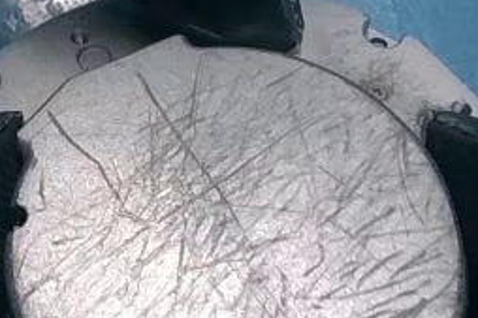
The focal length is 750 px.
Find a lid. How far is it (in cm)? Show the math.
Pixel: (234, 262)
Endpoints: (10, 240), (461, 307)
Span in the image = √((461 - 10)² + (307 - 240)²) = 456 px
True span ≈ 5.0 cm
Depth = focal length × true span / span in the image = 750 × 5.0 / 456 = 8.2 cm
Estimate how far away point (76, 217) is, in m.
0.089
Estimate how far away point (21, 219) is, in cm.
9.0
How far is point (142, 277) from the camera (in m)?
0.083
